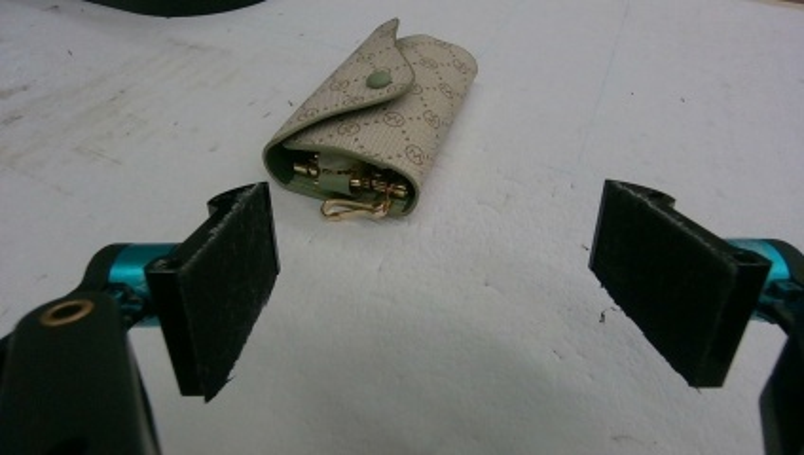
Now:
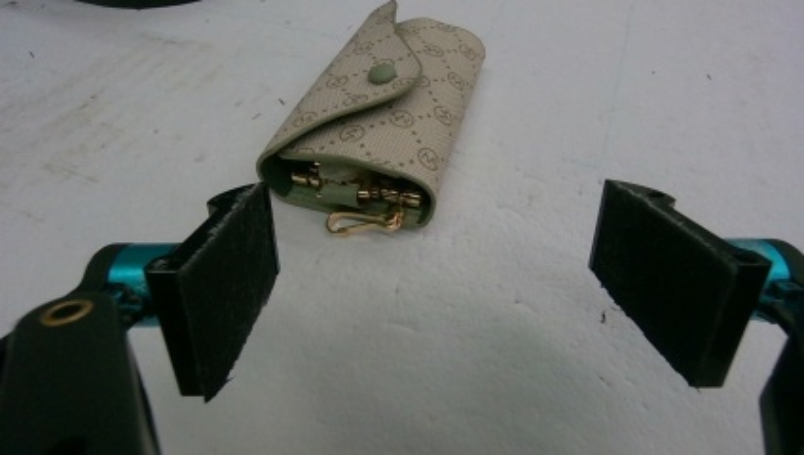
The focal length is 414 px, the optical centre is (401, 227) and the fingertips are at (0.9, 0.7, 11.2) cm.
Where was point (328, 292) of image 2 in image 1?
[319, 267]
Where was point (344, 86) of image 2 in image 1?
[345, 89]
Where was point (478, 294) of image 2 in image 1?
[452, 275]
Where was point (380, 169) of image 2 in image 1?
[371, 161]
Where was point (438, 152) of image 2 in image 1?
[425, 150]
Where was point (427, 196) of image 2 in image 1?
[412, 187]
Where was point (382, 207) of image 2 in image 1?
[371, 196]
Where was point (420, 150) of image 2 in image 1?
[407, 147]
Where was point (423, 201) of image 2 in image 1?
[409, 193]
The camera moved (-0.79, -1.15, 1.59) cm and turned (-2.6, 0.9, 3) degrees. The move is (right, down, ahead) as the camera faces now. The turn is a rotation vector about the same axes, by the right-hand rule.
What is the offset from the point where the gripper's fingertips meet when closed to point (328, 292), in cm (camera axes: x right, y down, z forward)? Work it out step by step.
Match in image 1: (319, 267)
Lens distortion: small
With the camera's turn undone = (319, 267) rotated by (2.6, -0.9, -3) degrees = (314, 253)
Parallax in y = 253 - 292 = -39 px
Pixels from centre = 253 - 227 = 26 px
Depth = (focal length * move down - pixels from centre * move ahead) / parallax = (414 * (-1.15) - 26 * 1.59) / (-39) = (-476.1 - 41.34) / (-39) = -517.44 / (-39) = 13.3 cm
Right of the camera = (x - centre x) * depth / focal length = (328 - 401) * 13.3 / 414 = -2.3 cm
Down from the camera = (y - centre y) * depth / focal length = (292 - 227) * 13.3 / 414 = 2.1 cm
Offset = (right, down, depth) - fingertips = (-2.3, 2.1, 13.3) - (0.9, 0.7, 11.2) = (-3.2, 1.4, 2.1) cm
Between the fingers? no
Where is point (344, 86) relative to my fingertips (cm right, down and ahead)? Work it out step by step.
Match in image 1: (345, 89)
Lens distortion: small
With the camera's turn undone = (345, 89) rotated by (2.6, -0.9, -3) degrees = (330, 71)
Parallax in y = 71 - 86 = -15 px
Pixels from centre = 71 - 227 = -156 px
Depth = (focal length * move down - pixels from centre * move ahead) / parallax = (414 * (-1.15) - (-156) * 1.59) / (-15) = (-476.1 - (-248.04)) / (-15) = -228.06 / (-15) = 15.2 cm
Right of the camera = (x - centre x) * depth / focal length = (344 - 401) * 15.2 / 414 = -2.1 cm
Down from the camera = (y - centre y) * depth / focal length = (86 - 227) * 15.2 / 414 = -5.2 cm
Offset = (right, down, depth) - fingertips = (-2.1, -5.2, 15.2) - (0.9, 0.7, 11.2) = (-3.0, -5.9, 4.0) cm
Between the fingers? no
